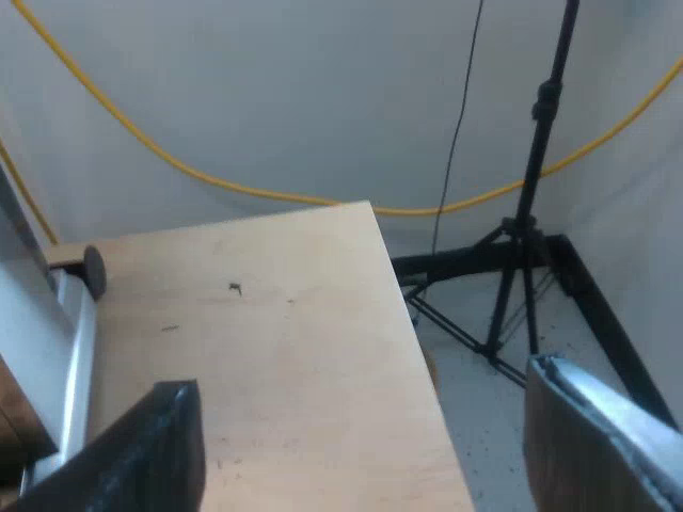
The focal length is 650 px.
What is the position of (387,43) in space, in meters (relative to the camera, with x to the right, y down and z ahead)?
(0.063, -0.388, 1.131)

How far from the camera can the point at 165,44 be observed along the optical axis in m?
1.043

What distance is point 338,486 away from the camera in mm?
497

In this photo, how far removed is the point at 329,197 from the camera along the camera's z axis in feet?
4.430

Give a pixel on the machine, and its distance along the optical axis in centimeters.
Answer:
(48, 331), 48.3 centimeters

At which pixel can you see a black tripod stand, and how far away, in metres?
[523,235], 1.187 metres

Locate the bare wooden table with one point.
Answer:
(267,352)

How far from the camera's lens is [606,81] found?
4.203 feet

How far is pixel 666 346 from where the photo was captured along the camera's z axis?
4.270 feet

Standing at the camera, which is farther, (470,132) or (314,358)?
(470,132)

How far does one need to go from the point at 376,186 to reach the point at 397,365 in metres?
0.824

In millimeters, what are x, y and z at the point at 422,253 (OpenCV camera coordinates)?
(168, -34, 1545)

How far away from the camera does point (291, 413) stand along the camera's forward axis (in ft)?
1.782

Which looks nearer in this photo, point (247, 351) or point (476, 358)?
point (247, 351)

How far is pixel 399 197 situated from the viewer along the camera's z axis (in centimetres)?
139.8

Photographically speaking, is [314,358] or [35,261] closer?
[35,261]

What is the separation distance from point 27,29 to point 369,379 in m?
0.785

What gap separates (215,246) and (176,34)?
51.3cm

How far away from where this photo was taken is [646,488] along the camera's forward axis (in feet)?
0.252

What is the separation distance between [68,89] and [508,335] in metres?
1.033
